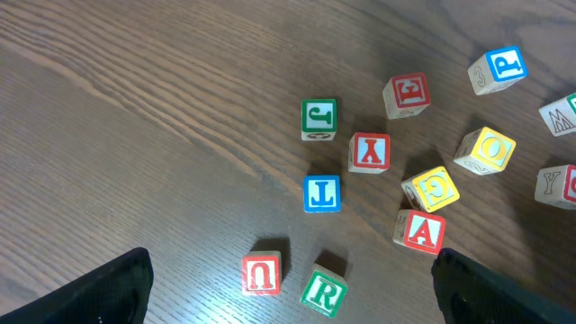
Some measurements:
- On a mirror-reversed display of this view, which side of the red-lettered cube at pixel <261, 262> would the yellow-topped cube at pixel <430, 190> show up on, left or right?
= left
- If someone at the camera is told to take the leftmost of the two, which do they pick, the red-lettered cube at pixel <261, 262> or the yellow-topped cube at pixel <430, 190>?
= the red-lettered cube
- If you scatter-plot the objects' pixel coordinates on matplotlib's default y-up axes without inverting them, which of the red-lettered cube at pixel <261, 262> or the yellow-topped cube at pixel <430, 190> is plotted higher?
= the red-lettered cube
